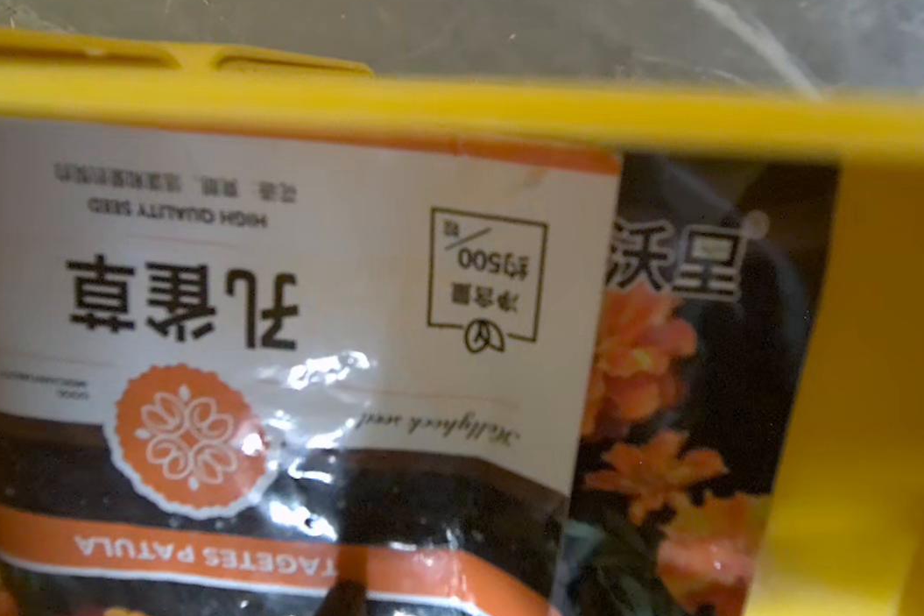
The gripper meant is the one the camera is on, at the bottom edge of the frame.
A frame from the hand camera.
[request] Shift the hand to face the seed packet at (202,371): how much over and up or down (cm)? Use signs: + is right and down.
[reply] -4.0, -3.3
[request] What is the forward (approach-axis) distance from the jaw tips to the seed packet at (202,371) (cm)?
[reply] 1.6
